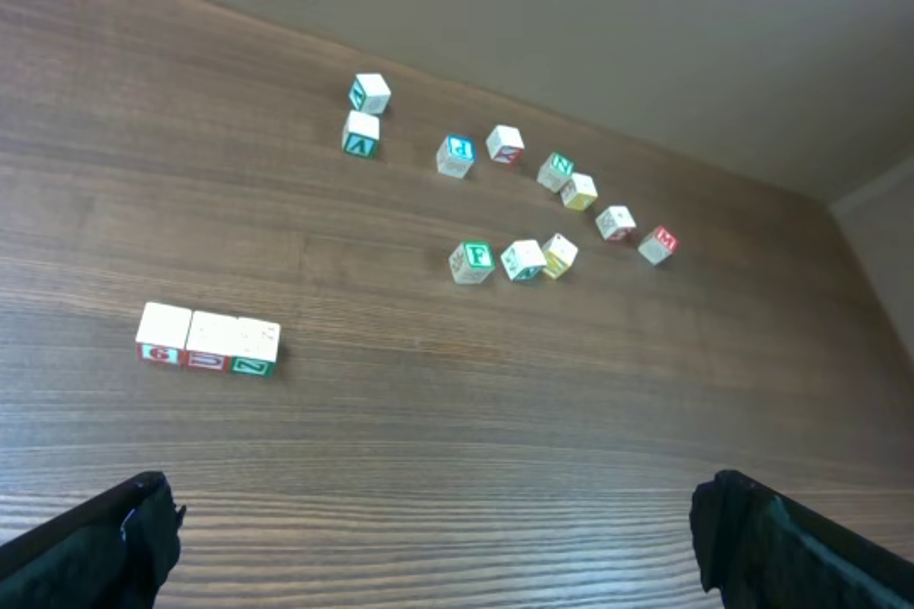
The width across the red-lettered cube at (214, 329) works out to 31 millimetres.
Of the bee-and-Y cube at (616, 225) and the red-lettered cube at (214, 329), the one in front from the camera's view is the red-lettered cube.
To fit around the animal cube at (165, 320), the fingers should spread 29 millimetres.
